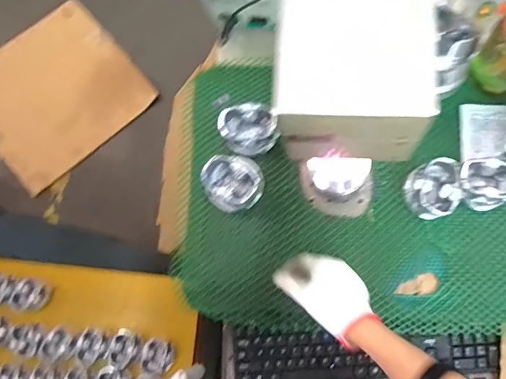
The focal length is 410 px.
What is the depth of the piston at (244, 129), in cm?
64.3
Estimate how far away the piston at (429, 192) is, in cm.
60.8
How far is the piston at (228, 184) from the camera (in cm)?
63.1
